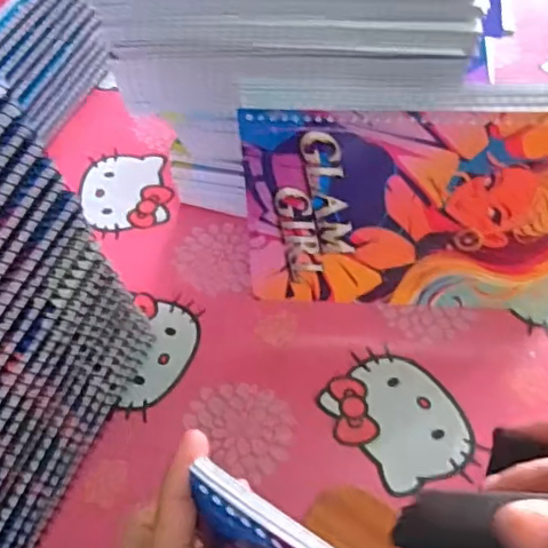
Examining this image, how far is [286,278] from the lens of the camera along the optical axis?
0.45 meters

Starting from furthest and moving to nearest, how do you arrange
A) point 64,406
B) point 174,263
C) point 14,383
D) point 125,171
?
1. point 125,171
2. point 174,263
3. point 64,406
4. point 14,383

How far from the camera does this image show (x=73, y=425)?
1.257ft

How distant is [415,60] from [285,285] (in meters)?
0.17

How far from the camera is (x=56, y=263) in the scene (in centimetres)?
33.6

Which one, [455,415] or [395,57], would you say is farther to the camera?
[455,415]

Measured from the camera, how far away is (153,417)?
41.9 centimetres

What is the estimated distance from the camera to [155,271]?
0.48 m

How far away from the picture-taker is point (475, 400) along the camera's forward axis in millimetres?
407

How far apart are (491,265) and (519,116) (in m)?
0.11

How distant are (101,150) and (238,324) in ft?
0.68

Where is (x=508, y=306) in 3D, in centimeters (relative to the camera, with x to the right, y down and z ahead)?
(15.3, 2.0, 43.6)

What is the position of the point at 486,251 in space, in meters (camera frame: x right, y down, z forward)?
(0.134, -0.015, 0.417)

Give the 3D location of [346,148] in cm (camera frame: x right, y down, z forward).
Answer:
(4.1, -7.2, 37.5)

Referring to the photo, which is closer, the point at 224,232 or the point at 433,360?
the point at 433,360

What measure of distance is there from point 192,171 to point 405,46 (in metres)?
0.19

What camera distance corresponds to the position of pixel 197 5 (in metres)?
0.34

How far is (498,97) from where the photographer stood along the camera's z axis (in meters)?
0.35

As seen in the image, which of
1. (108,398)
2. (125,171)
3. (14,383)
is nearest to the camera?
(14,383)

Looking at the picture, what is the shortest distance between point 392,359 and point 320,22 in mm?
211

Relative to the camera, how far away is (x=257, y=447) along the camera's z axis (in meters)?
0.40

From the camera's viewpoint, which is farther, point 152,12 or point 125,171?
point 125,171

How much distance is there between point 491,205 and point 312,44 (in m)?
0.14
